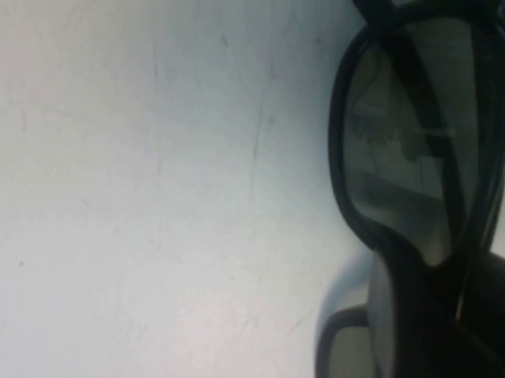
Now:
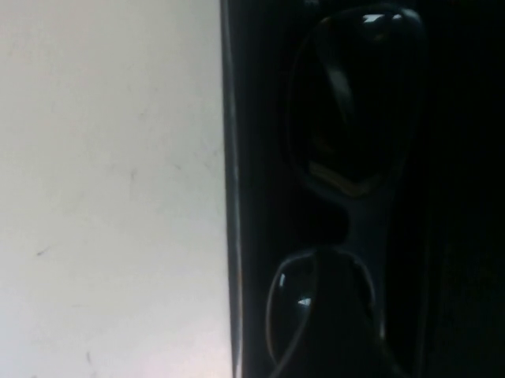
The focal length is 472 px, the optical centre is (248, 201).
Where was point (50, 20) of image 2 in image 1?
out of view
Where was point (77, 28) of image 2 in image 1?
out of view
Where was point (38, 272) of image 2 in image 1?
out of view
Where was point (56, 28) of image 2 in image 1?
out of view
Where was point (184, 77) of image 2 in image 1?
out of view
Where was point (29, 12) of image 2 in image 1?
out of view
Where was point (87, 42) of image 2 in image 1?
out of view
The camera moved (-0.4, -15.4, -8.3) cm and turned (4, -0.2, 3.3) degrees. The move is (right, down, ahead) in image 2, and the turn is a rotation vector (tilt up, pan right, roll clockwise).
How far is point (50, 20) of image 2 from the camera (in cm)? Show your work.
Same point in image 1: out of view, so can't triangulate
Depth ≈ 16.1 cm
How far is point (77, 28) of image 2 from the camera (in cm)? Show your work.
Same point in image 1: out of view, so can't triangulate
Depth ≈ 16.2 cm
